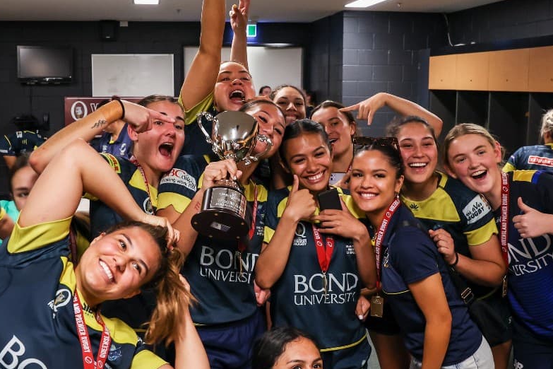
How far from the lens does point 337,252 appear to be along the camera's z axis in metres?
2.16

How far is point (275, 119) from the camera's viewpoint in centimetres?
222

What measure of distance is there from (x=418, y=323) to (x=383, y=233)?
0.31 meters

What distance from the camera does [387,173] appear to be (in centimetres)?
216

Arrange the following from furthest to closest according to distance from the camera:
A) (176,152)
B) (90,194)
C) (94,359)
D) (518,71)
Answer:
(518,71) > (176,152) > (90,194) > (94,359)

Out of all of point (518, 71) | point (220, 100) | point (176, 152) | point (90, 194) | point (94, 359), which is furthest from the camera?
point (518, 71)

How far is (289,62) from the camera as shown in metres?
10.8

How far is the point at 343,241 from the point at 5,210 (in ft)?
7.89

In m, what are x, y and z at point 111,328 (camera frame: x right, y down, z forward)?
(-0.43, 0.37, 1.67)

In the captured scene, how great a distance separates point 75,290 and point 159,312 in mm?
217

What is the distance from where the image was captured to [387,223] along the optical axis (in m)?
2.12

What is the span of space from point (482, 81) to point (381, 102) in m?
4.42

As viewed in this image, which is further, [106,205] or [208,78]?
[208,78]

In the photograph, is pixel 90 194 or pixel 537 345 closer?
pixel 90 194

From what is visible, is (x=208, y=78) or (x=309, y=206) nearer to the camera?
(x=309, y=206)

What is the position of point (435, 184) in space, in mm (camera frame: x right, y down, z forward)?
(594, -1, 2368)

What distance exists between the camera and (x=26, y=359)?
1.50m

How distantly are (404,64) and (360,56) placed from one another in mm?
635

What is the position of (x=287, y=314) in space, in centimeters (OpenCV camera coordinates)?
(4, 45, 218)

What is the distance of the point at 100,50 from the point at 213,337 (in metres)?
9.37

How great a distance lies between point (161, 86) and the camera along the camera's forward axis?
420 inches

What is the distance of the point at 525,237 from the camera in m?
2.18

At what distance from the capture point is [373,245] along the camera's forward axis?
7.32 ft
